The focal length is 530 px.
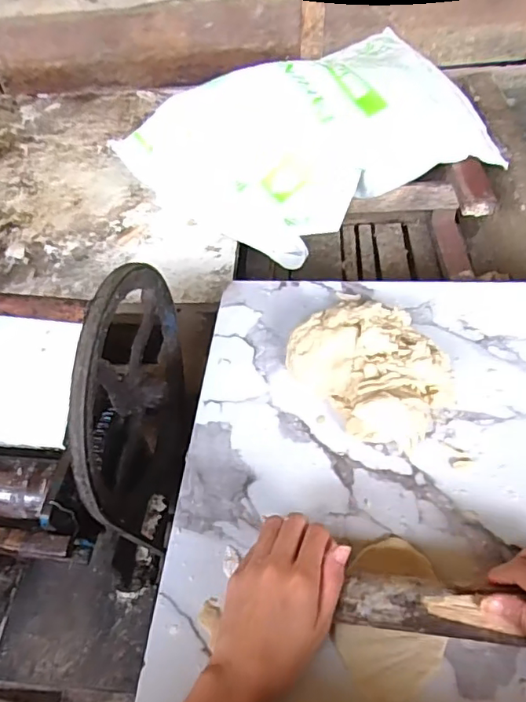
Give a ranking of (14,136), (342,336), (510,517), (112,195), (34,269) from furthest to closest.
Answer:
(14,136)
(112,195)
(34,269)
(342,336)
(510,517)

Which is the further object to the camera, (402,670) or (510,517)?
(510,517)

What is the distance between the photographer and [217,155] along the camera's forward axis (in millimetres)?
1020

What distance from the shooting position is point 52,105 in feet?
4.57

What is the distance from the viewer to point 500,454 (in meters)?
0.47

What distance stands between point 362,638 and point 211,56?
1.43m

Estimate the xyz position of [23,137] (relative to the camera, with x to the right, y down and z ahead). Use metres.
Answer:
(-0.590, -0.524, 1.305)

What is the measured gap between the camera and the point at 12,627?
62.2 cm

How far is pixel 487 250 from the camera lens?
1171 millimetres

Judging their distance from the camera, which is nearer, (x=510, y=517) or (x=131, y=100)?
(x=510, y=517)

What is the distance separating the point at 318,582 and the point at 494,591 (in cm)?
12.0

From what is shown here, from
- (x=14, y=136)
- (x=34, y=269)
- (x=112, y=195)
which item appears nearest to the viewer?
(x=34, y=269)

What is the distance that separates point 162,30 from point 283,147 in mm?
619

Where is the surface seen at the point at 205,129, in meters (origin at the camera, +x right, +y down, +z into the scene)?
(-0.109, -0.419, 1.007)

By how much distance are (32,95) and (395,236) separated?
1.03 metres

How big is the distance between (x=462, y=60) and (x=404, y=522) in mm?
1414

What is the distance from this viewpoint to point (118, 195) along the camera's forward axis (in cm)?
113.1

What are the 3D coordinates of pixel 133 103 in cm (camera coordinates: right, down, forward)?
(-33.3, -63.9, 137.0)

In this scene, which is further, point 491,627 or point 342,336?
point 342,336

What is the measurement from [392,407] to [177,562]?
0.726 ft

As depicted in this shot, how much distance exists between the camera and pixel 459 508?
1.456 feet

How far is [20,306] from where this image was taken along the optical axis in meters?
0.50

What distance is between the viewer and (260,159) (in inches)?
39.88
